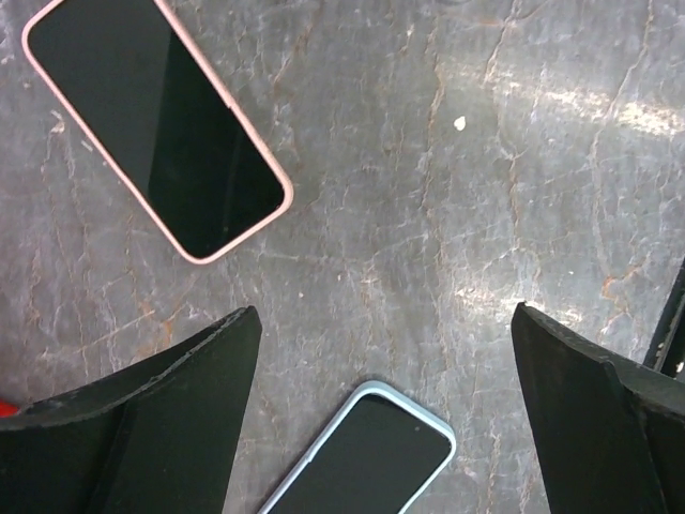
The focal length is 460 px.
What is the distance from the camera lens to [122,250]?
0.958 ft

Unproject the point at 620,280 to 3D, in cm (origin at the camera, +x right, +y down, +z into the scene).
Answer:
(16.6, 1.4, 26.0)

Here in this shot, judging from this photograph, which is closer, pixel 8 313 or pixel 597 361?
pixel 597 361

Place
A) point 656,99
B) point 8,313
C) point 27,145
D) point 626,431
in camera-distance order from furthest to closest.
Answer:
point 8,313
point 27,145
point 656,99
point 626,431

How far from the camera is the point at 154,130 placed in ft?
0.861

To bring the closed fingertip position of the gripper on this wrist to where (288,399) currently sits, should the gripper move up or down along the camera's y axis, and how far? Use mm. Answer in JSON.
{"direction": "down", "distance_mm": 73}

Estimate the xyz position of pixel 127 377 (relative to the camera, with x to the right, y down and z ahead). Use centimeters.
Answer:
(-4.1, 2.3, 9.4)

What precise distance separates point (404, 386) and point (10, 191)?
26.2 cm

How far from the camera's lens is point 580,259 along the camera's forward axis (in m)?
0.260

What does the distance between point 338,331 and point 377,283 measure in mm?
39

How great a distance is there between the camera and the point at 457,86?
24.6 centimetres

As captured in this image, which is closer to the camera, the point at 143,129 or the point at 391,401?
the point at 143,129

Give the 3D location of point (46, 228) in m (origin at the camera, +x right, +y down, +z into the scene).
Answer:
(-0.175, -0.017, 0.294)

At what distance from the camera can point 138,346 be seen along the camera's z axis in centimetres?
30.6

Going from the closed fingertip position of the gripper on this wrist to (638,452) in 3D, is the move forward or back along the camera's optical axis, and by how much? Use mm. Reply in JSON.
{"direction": "back", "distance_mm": 79}

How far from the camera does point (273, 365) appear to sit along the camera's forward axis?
0.980 ft

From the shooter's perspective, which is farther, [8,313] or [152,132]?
[8,313]

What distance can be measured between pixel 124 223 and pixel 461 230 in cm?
19.9

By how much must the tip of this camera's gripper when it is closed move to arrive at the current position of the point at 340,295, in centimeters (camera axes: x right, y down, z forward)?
(-1.5, 0.4, 13.4)

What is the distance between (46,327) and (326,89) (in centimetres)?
23.0

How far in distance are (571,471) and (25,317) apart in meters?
0.327

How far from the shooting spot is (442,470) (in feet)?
0.997

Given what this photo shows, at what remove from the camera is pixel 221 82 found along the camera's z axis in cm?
25.8

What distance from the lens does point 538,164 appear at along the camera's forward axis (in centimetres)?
25.0

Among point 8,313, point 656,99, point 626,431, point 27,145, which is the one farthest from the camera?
point 8,313

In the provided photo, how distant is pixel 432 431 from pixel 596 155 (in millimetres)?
192

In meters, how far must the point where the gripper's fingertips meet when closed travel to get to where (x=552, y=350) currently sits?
0.055
